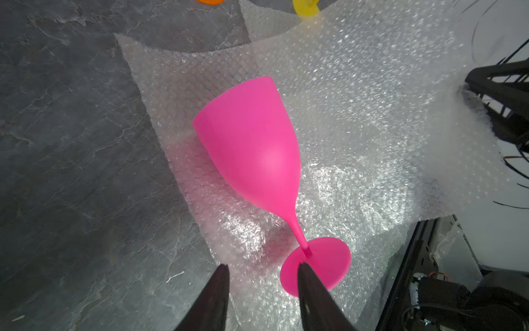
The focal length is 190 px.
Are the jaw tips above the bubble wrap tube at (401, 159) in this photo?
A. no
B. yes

A

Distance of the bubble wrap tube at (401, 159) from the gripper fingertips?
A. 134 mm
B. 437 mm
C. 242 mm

C

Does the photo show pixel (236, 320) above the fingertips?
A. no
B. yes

A

